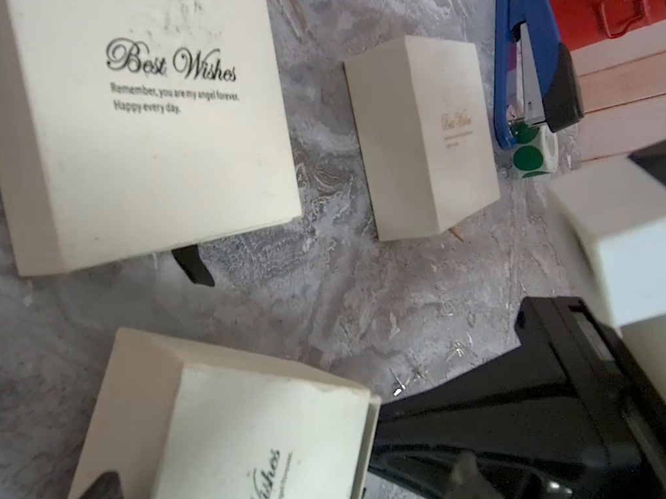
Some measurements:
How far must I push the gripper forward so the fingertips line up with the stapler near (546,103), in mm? Roughly 301 mm
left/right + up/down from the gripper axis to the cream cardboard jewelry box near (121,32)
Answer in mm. Left by 40 mm; up by 81 mm
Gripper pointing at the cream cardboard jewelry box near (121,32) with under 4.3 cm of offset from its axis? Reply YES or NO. NO
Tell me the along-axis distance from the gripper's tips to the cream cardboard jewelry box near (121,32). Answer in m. Roughly 0.054 m
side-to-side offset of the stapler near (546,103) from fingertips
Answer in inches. Right by 8.3 in
